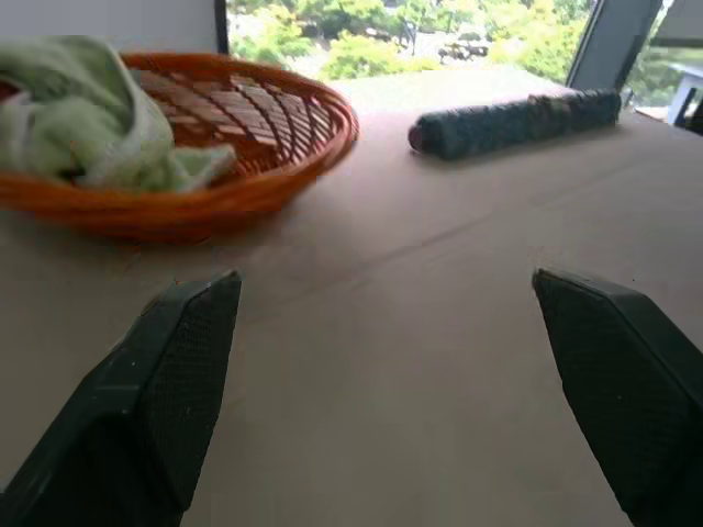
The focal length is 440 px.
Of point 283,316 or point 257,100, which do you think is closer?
point 283,316

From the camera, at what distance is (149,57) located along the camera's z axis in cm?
36.0

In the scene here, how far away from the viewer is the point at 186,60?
1.204ft

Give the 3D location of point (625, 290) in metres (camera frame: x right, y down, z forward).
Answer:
(0.050, 0.005, 0.079)

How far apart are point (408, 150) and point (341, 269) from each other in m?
0.24

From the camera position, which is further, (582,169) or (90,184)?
(582,169)

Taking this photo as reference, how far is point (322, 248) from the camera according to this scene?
0.31 m

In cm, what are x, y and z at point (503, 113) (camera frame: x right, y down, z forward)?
(17.5, -17.5, 49.7)

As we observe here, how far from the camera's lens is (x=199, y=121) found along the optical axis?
15.11 inches

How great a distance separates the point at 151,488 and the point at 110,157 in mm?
242

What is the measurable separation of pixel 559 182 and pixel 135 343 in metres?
0.48

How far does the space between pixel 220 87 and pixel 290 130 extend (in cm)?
7.1

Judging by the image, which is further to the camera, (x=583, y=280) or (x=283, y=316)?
(x=283, y=316)

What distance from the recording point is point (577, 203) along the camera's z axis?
16.73 inches

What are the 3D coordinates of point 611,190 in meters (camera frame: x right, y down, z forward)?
(0.277, -0.080, 0.459)

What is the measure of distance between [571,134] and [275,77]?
1.357ft

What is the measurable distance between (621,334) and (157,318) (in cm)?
7.6

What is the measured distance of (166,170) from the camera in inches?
10.98

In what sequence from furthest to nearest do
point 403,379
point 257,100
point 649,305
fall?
1. point 257,100
2. point 403,379
3. point 649,305

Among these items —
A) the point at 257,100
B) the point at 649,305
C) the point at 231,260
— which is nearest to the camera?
the point at 649,305

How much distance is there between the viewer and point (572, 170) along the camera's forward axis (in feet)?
1.59

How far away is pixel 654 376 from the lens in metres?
0.06

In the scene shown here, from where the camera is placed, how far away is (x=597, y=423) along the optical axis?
76 millimetres
